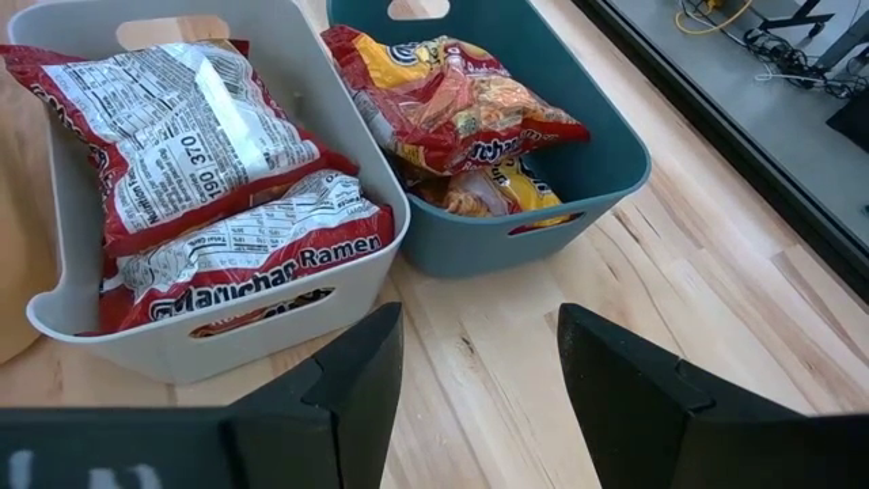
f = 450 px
tcp to the packet seen at (192, 136) along the approach axis, how far
1) 0.050 metres
2) 0.024 metres
3) 0.108 metres
3
If the end effector should aim straight at the packet seen at (192, 136), what in-plane move is needed?
1) left: 0.123 metres / down: 0.033 metres
2) right: 0.123 metres / down: 0.033 metres
3) right: 0.123 metres / up: 0.033 metres
4) left: 0.123 metres / up: 0.033 metres
4
How far in the gripper's pointing direction does the white bin seen at (71, 27) lie beyond the fingertips?
1) 0.104 metres
2) 0.280 metres
3) 0.171 metres
3
Where is the white bin seen at (71, 27) vertically relative to where my hand is pointing, in the wrist camera image?
1) up: 0.084 metres
2) down: 0.084 metres
1
How far in front of the end effector tip, along its axis, is the teal bin seen at (456, 246)?
1) 0.117 metres
2) 0.054 metres
1
